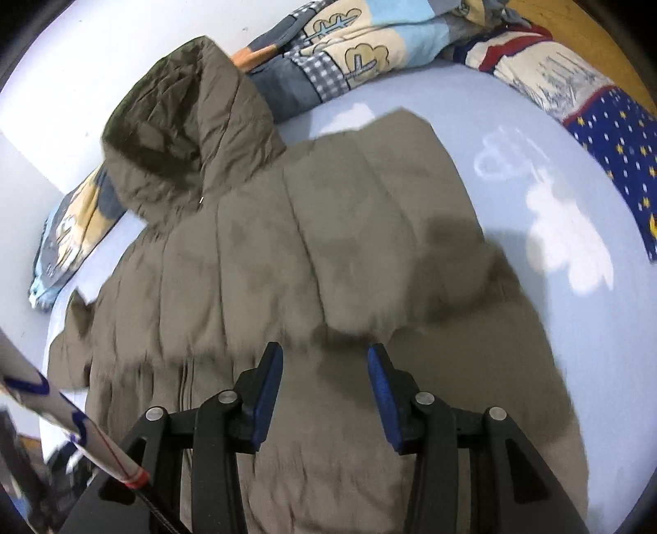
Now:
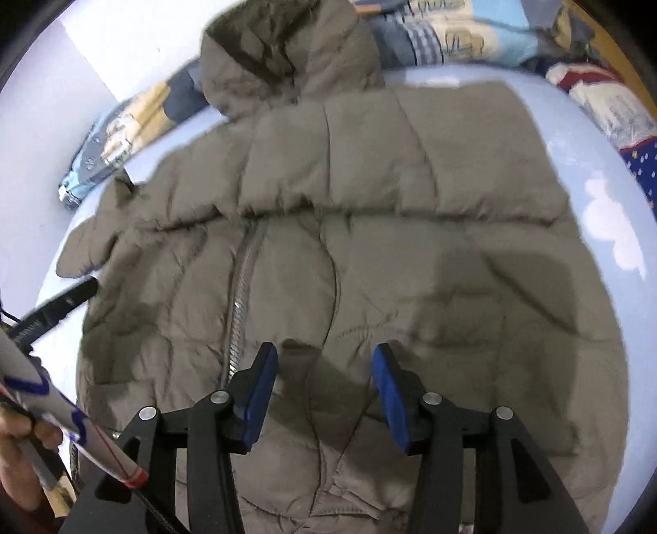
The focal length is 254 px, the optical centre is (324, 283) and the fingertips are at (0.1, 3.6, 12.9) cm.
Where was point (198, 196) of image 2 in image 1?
[133, 350]
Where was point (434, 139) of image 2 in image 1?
[322, 240]
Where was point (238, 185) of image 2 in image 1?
[158, 337]
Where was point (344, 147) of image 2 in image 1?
[232, 280]
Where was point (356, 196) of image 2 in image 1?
[250, 343]
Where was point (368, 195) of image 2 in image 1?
[261, 340]
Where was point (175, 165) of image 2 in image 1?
[110, 308]
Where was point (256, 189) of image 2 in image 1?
[171, 344]
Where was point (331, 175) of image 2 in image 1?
[225, 323]
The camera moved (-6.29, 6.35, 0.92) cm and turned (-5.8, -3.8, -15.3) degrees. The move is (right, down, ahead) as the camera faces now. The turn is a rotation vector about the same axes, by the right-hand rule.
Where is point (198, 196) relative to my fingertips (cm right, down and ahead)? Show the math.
Same point in image 1: (133, 350)
Lens distortion: too large to triangulate
Depth ≈ 17.5 cm
Right of the camera ≈ -10.0 cm
Down from the camera ≈ -6.9 cm
Offset = (right, down, depth) - fingertips = (-10.0, -6.9, 17.5) - (0.1, 3.6, 12.9) = (-10.1, -10.5, 4.6) cm
Would closing now pinch that exact spot? no
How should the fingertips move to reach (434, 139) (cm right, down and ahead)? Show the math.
Same point in image 1: (322, 240)
Lens distortion: too large to triangulate
Depth ≈ 15.2 cm
Right of the camera ≈ 8.2 cm
Down from the camera ≈ -10.7 cm
Offset = (right, down, depth) - fingertips = (8.2, -10.7, 15.2) - (0.1, 3.6, 12.9) = (8.1, -14.3, 2.3) cm
Would closing now pinch that exact spot? no
